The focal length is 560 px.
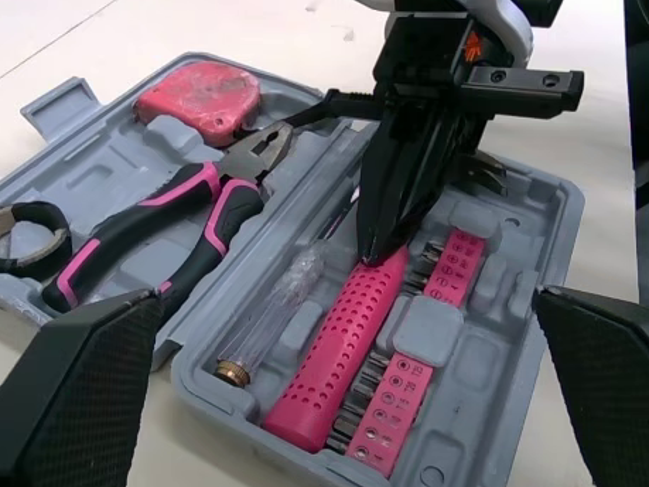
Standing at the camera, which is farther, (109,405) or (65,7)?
(65,7)

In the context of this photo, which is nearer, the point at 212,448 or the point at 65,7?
the point at 212,448

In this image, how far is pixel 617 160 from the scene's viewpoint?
336 millimetres

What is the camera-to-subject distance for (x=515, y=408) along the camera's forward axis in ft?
0.651

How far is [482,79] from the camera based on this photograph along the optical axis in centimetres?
21.8

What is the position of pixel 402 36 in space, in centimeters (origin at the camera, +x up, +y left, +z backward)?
(8.4, -3.2, -23.0)

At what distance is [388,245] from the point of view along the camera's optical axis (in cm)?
22.9

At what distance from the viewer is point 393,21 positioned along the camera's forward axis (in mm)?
237

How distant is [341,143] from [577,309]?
223 millimetres

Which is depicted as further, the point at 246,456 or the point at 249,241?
the point at 249,241

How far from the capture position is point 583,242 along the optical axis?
0.934ft

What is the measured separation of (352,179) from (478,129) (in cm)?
6.6

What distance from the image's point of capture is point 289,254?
0.807 feet

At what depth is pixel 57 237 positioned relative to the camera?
24.1 cm

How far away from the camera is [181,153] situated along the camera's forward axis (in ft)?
0.950

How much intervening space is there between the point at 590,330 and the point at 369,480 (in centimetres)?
11.2

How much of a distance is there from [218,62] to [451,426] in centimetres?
24.7

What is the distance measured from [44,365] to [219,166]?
22.3 cm

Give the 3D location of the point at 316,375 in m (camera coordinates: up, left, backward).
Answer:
(-0.048, 0.003, -0.200)

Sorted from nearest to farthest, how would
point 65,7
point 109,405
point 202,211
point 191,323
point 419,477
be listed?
point 109,405 < point 419,477 < point 191,323 < point 202,211 < point 65,7

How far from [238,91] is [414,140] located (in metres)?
0.131

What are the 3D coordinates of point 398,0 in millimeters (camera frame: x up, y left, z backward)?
(87, -26, -203)

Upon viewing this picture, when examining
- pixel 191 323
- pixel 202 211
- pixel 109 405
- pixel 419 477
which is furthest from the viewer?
pixel 202 211
